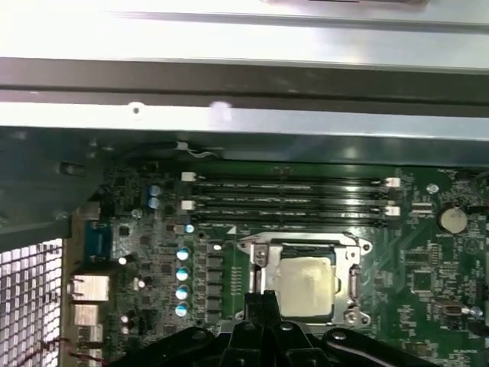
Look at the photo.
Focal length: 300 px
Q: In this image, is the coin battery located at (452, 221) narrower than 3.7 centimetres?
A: yes
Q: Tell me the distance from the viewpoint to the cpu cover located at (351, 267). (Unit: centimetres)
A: 22.6 centimetres
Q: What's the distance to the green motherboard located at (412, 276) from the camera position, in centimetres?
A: 23.2 centimetres
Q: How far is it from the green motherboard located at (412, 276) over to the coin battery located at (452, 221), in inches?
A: 2.0 inches
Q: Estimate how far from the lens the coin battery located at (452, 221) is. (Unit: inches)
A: 9.0 inches
